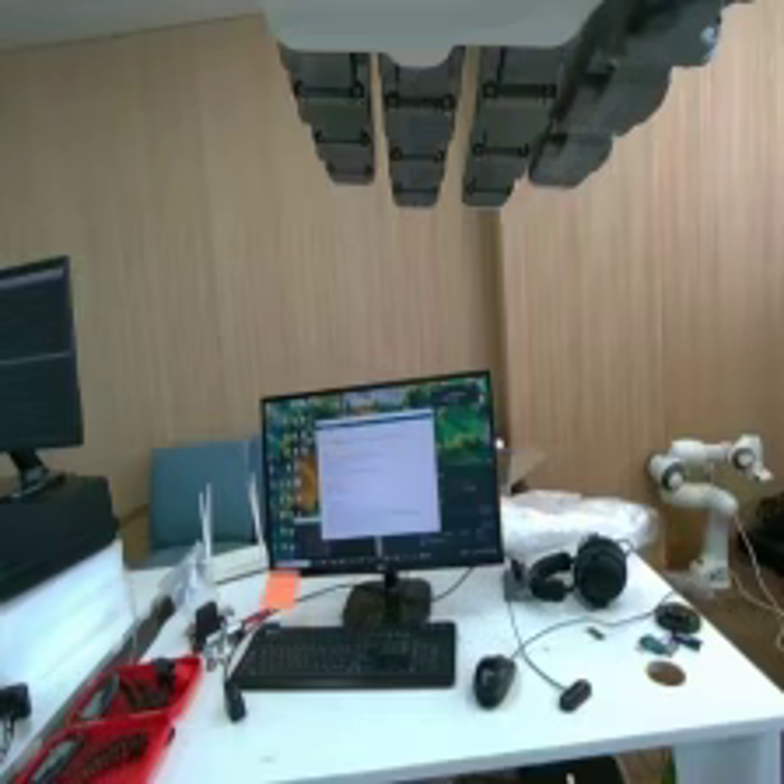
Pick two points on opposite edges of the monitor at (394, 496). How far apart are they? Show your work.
Actual size ≈ 52.5 cm
Edge pixels: (268, 505), (495, 490)
Apparent size = √((495 - 268)² + (505 - 490)²) = 227 px
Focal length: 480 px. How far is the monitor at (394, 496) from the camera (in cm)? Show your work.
Distance from the camera = focal length × actual size / apparent size = 480 × 52.5 / 227 = 111.0 cm
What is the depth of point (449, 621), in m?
1.010
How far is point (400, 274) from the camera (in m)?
2.729
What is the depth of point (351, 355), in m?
2.742
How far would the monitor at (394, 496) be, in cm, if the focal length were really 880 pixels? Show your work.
Distance from the camera = focal length × actual size / apparent size = 880 × 52.5 / 227 = 203.5 cm
